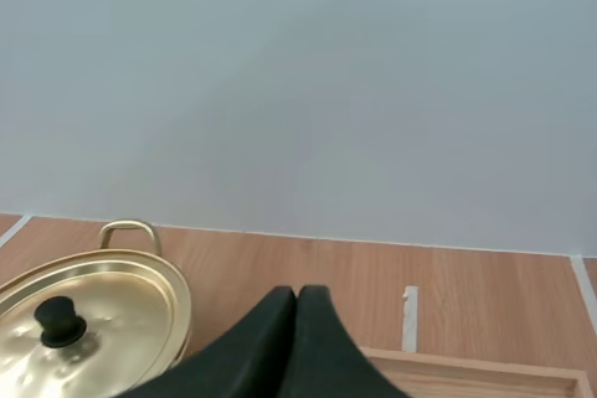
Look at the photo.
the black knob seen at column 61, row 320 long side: 3.3 cm.
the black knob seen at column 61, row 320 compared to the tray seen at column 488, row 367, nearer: The black knob.
